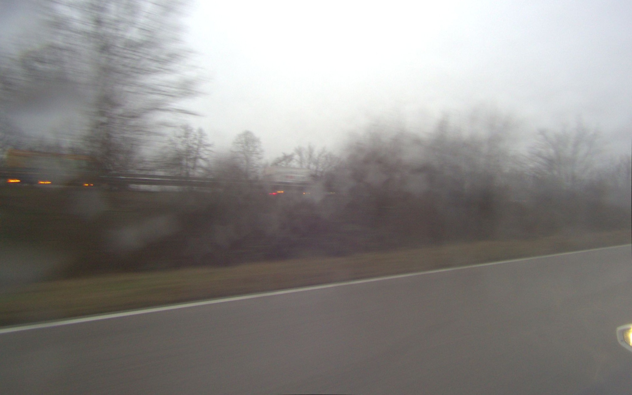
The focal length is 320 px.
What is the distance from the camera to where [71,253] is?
7800 millimetres

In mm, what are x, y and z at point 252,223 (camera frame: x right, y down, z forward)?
(-2160, 739, 10712)

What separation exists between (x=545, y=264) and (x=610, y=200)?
25.1m

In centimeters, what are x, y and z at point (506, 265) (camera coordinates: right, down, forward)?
(446, 150, 768)

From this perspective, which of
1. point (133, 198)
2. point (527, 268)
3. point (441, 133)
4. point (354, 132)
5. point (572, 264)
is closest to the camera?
point (527, 268)

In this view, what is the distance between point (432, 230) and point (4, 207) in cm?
1431

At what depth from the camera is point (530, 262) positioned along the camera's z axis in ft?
26.7

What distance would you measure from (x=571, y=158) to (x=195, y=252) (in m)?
30.1

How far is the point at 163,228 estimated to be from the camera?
28.9 ft

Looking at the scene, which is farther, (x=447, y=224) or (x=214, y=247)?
(x=447, y=224)

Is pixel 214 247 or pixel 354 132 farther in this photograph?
pixel 354 132

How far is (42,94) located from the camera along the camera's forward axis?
843 cm

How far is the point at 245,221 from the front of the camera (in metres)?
10.2

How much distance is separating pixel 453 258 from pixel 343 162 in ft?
26.3

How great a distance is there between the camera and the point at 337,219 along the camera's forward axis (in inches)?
479

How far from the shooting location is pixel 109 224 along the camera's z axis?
834 centimetres

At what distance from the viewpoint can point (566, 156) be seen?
81.6 feet

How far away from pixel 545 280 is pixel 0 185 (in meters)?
12.8

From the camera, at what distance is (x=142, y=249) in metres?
8.56

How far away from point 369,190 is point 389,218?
1488 mm

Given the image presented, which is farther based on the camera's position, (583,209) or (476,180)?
(583,209)

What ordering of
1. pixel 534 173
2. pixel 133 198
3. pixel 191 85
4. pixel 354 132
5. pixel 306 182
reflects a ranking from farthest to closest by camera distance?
pixel 534 173 → pixel 354 132 → pixel 306 182 → pixel 133 198 → pixel 191 85

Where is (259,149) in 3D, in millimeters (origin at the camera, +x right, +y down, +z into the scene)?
(-2261, -1853, 12453)
